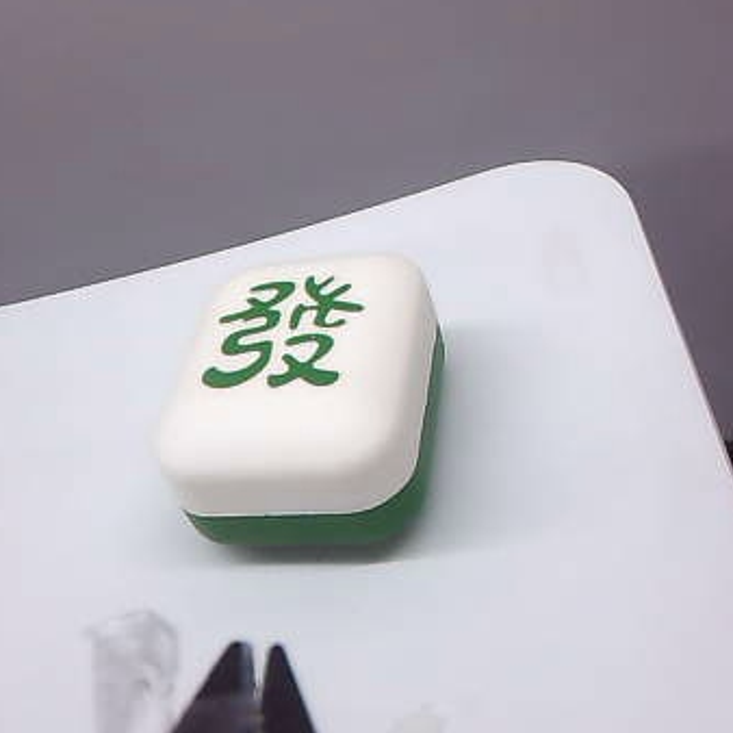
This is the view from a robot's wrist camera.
[INFO] the block approach depth from the fingertips (centimeters): 17.5
